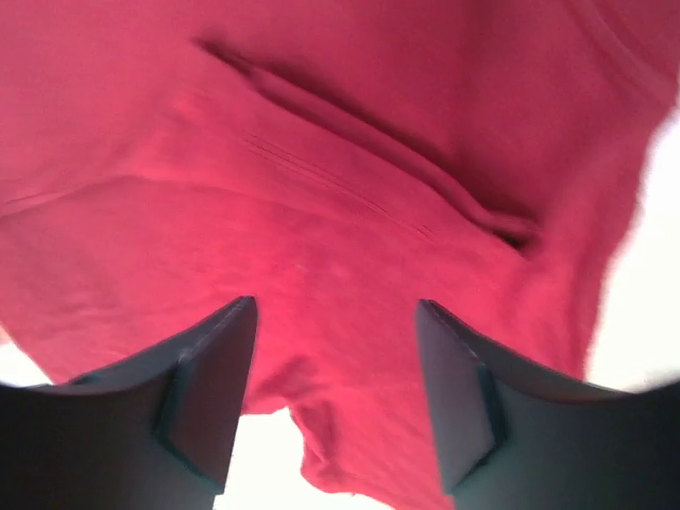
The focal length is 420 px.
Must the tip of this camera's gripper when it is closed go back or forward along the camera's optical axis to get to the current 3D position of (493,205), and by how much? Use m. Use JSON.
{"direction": "forward", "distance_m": 0.034}

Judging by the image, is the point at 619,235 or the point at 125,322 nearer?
the point at 619,235

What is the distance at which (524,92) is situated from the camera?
6.13 inches

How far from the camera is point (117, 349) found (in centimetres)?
40.9

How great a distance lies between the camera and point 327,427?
1.069 feet

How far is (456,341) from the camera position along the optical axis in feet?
0.33

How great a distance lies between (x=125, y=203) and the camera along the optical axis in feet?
0.93

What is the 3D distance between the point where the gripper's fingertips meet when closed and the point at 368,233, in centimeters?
7.5

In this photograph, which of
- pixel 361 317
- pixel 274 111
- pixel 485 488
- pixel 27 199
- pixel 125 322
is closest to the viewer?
pixel 485 488

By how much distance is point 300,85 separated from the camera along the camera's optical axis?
0.19 metres

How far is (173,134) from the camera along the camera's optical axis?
0.24 m

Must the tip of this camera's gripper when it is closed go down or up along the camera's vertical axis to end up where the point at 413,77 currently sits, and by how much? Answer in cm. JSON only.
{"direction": "up", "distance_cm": 9.1}

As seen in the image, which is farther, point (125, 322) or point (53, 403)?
point (125, 322)

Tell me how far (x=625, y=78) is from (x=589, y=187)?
0.135ft

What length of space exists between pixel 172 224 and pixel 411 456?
23.4 cm

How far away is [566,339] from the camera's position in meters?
0.20

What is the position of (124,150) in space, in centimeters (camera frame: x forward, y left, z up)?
(25.8, 13.6, 6.5)

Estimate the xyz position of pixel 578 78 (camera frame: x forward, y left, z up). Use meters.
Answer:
(0.147, -0.084, 0.063)

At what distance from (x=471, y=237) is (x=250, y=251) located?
136 millimetres

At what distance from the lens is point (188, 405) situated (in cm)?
8.6

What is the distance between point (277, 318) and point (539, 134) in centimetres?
19.5

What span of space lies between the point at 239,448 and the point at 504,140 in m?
0.38

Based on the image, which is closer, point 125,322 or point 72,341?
point 125,322

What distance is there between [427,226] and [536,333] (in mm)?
75

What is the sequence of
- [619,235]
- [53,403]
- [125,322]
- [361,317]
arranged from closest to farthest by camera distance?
[53,403]
[619,235]
[361,317]
[125,322]

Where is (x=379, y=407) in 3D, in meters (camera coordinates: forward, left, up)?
(0.286, -0.026, -0.105)

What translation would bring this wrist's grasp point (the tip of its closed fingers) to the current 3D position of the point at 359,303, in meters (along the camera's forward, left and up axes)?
(0.097, -0.013, -0.011)
